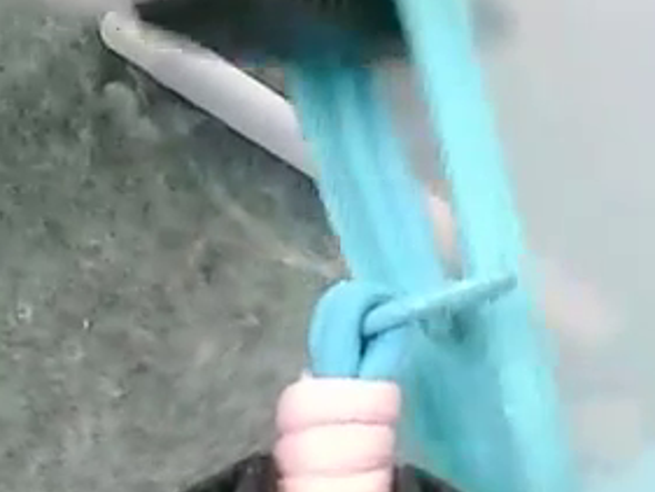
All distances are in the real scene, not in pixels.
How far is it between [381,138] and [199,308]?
9.4 cm

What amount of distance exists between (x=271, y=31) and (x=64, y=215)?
10.9cm

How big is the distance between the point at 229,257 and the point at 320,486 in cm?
12.6

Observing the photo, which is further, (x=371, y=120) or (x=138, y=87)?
(x=138, y=87)

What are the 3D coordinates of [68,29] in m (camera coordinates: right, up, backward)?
(-0.058, 0.049, -0.249)

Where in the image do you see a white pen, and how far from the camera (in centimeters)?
(194, 75), 24.6 centimeters

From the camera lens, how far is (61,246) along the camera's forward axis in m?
0.242

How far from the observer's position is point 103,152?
0.247 meters

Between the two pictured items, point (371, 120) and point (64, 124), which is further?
point (64, 124)

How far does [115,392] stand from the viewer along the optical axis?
24.0cm

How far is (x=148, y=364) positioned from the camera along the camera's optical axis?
24.3cm

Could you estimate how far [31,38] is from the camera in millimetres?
247

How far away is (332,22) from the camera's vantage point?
155mm

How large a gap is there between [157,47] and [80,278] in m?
0.055

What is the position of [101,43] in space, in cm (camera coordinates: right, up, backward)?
(-5.1, 4.6, -25.0)

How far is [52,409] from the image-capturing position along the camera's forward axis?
0.237 metres

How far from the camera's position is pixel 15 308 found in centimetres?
23.8
